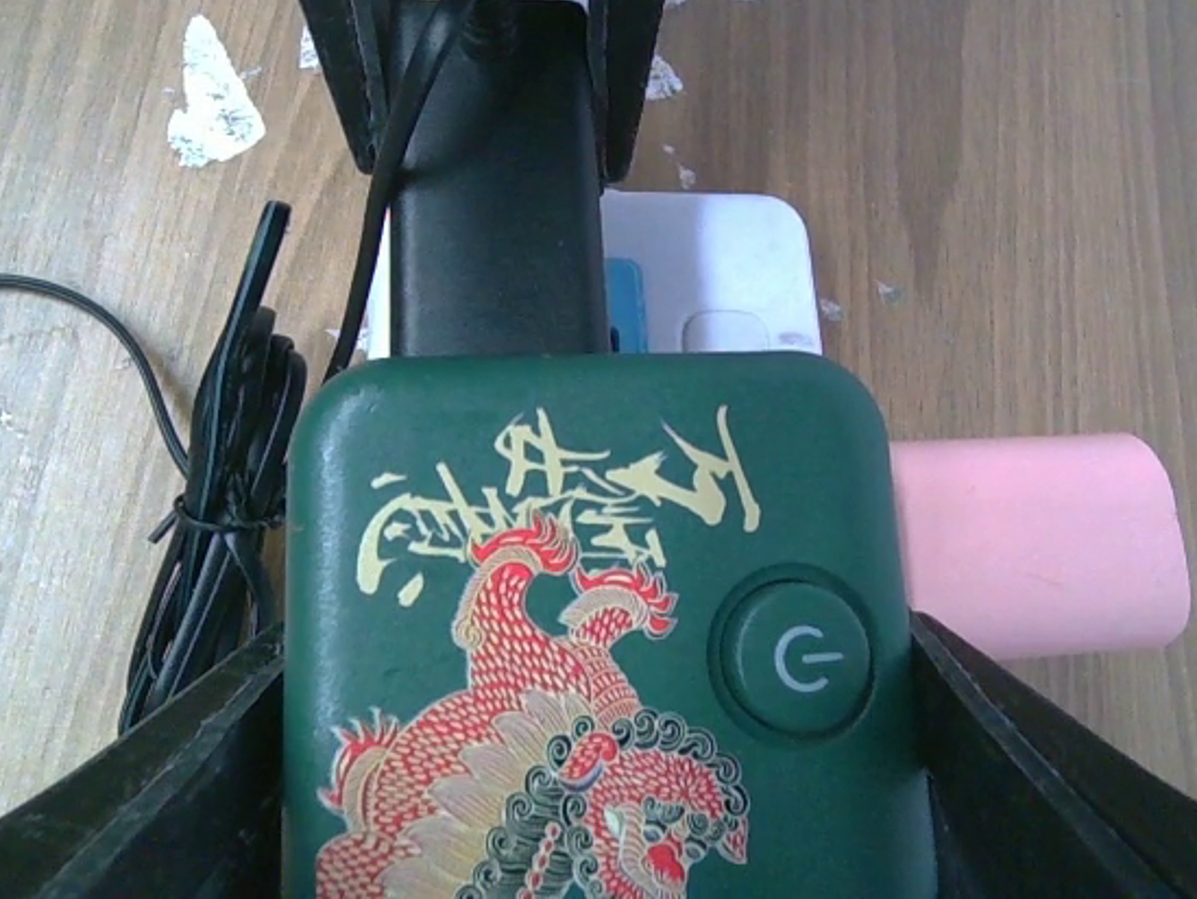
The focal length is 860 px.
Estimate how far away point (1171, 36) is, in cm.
22.8
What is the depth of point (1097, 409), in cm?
19.3
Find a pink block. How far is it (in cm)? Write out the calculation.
Pixel: (1041, 540)
Endpoints: (1037, 440), (1046, 656)
Size in the image = sqrt((1046 - 1037)**2 + (656 - 440)**2) = 216 px
True size ~ 2.5 cm
Depth = focal length * true size / size in the image = 860 * 2.5 / 216 = 10.0 cm
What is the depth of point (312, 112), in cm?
17.6
